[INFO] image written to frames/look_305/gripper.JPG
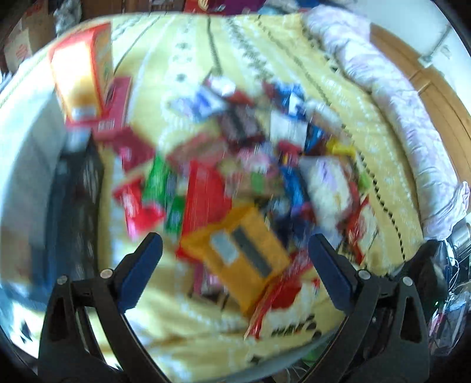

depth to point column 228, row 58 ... 41.4 cm
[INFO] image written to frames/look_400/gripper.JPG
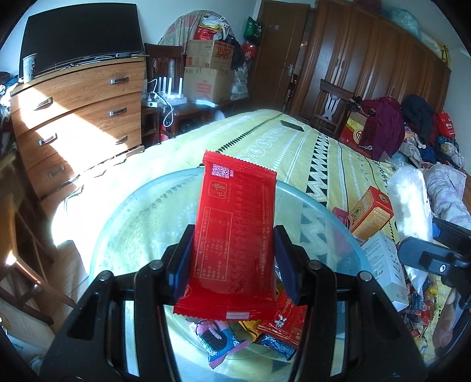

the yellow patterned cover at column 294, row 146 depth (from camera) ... 78.8 cm
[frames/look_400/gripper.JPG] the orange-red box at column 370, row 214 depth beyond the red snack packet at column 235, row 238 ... 22.5 cm
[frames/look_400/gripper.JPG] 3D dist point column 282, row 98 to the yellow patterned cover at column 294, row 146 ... 179.1 cm
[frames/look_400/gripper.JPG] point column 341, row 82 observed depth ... 151.9 cm
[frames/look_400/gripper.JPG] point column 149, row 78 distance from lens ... 113.1 cm
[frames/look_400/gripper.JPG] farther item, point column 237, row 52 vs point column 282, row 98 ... point column 282, row 98
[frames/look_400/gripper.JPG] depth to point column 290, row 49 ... 180.6 cm
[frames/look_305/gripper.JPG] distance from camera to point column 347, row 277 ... 6.2 cm
